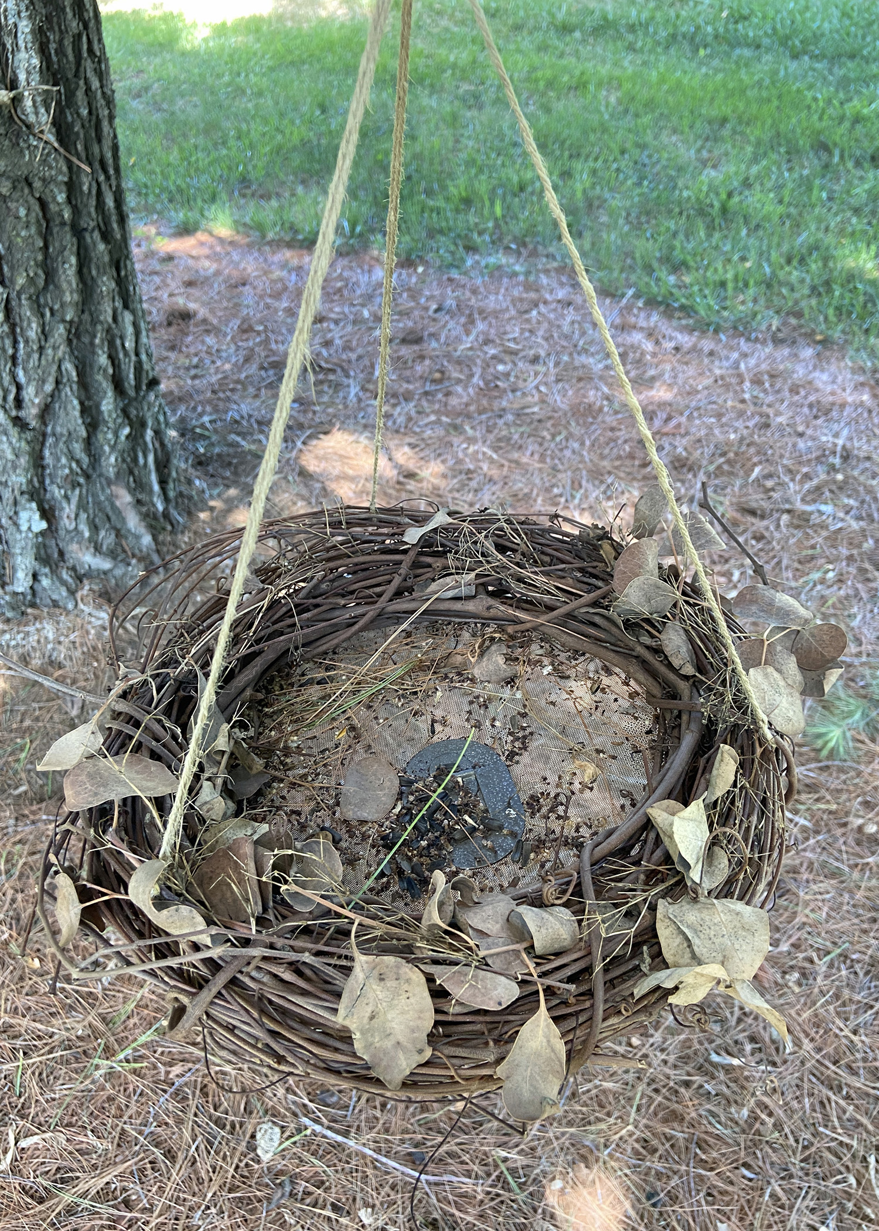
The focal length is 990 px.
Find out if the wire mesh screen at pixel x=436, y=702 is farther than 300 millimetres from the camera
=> yes
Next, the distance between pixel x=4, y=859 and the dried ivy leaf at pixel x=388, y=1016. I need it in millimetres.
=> Approximately 446 millimetres.
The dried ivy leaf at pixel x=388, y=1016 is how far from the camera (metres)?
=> Roughly 0.42 metres from the viewpoint.
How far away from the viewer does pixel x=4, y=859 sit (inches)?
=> 29 inches or so.
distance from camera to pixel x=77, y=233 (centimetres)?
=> 73 centimetres.
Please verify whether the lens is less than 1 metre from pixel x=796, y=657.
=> yes
